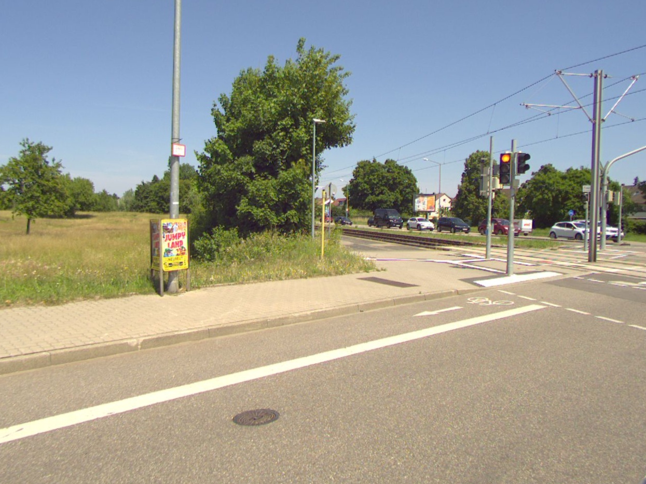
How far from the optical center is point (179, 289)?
8739 millimetres

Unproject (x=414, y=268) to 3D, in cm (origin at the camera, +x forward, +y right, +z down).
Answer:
(1409, 235, 66)

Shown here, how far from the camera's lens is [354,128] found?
27205 mm

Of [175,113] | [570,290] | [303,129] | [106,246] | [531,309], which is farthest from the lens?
[106,246]

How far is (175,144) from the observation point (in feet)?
28.0

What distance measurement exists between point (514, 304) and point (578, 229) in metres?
35.0

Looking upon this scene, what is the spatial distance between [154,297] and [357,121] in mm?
20623

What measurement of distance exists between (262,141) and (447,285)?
14.5 metres

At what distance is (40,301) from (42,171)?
128 feet

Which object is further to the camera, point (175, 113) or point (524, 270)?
point (524, 270)

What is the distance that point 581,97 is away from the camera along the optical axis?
2131 cm

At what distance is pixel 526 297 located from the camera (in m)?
10.7

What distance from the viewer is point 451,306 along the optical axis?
9.26 metres

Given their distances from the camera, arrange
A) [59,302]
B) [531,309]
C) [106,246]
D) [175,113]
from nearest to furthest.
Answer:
[59,302] < [175,113] < [531,309] < [106,246]

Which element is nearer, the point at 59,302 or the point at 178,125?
the point at 59,302

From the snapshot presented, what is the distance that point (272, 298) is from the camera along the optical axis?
8.64 meters

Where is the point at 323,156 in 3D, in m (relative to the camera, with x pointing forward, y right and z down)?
(31.12, -0.04, -4.98)

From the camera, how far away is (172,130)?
8.58m

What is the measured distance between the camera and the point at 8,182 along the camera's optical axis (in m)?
40.3

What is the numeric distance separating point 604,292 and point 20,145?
43.7 metres

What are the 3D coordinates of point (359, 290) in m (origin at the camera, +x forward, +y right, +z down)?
(9.85, 0.66, 0.87)

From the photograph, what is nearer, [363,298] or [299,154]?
[363,298]

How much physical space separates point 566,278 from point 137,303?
1130 cm
